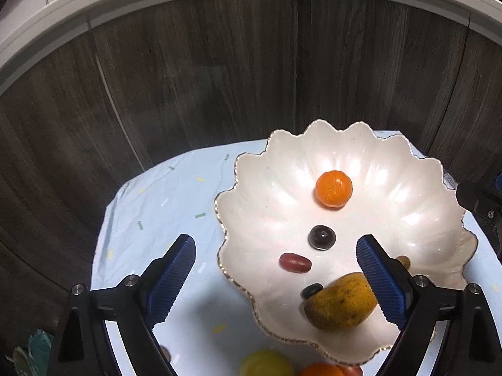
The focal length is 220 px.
Question: in the photo, does the red oval fruit at pixel (291, 262) have to go down or up to get to the orange at pixel (333, 186)?
Answer: up

Question: Taking the red oval fruit at pixel (291, 262) as the fixed target, in which direction, right or left, must the scalloped white bowl at pixel (401, 202) travel within the frame?
Answer: left

Question: Does the width of the orange at pixel (333, 186) exceed 0.8 inches?
Answer: yes

Question: Which horizontal direction should the orange at pixel (333, 186) be moved so that it is in the centre of the image, not off to one side?
Answer: left

Question: Starting at the red oval fruit at pixel (291, 262) in the picture, would you move down or up to reach the scalloped white bowl at pixel (401, 202)?
Answer: up

